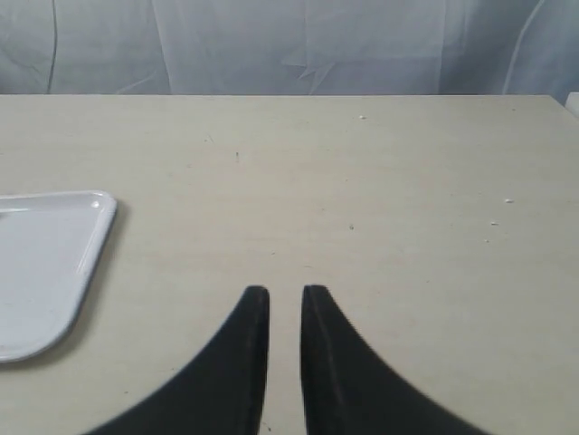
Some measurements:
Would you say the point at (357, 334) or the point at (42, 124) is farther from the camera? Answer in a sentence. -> Between the point at (357, 334) and the point at (42, 124), the object deeper in the scene is the point at (42, 124).
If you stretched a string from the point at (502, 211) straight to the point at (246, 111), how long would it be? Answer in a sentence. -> In the real scene, the point at (502, 211) and the point at (246, 111) are separated by 36.2cm, point to point.
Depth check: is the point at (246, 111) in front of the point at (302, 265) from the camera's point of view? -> no
